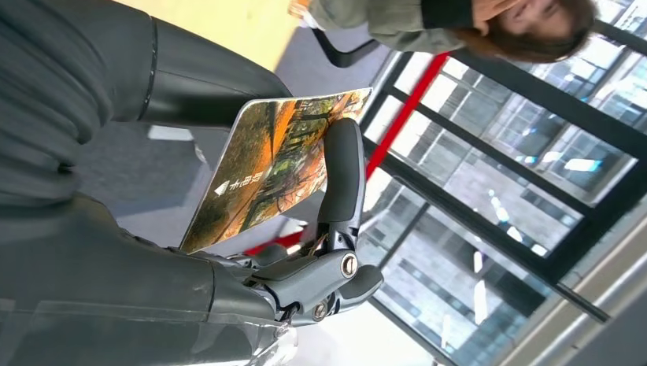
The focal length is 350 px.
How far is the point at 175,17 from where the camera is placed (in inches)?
20.88

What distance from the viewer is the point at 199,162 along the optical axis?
94.88 inches

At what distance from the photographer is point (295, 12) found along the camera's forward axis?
735 mm

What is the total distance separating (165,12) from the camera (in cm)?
50.9
